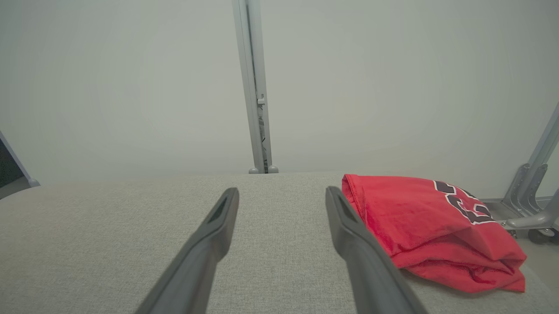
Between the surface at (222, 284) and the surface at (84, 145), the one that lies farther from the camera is the surface at (84, 145).
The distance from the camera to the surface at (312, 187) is 17.7 inches.
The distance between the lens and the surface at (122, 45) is 25.9 inches.
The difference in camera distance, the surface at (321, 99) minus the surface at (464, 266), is 18.4 inches.
